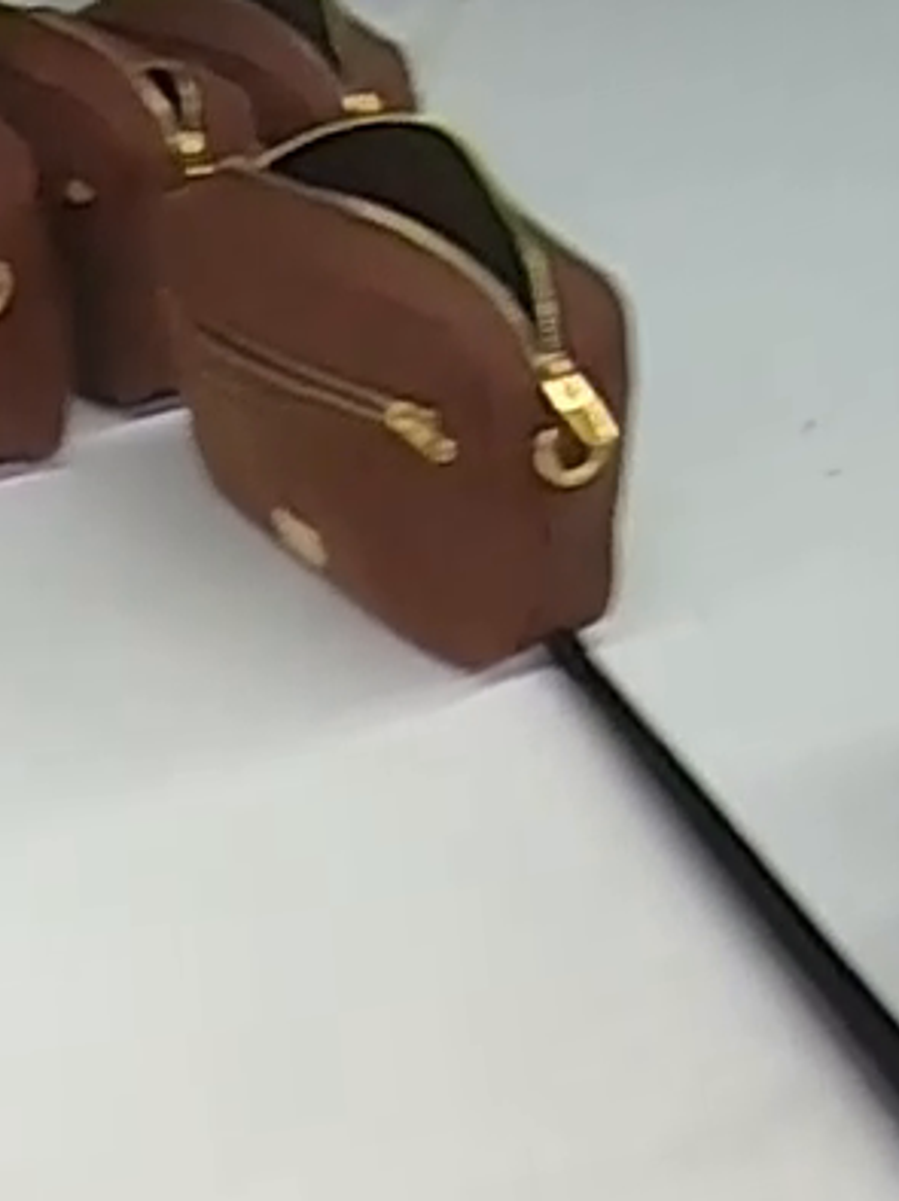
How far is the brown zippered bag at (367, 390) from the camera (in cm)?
62.5
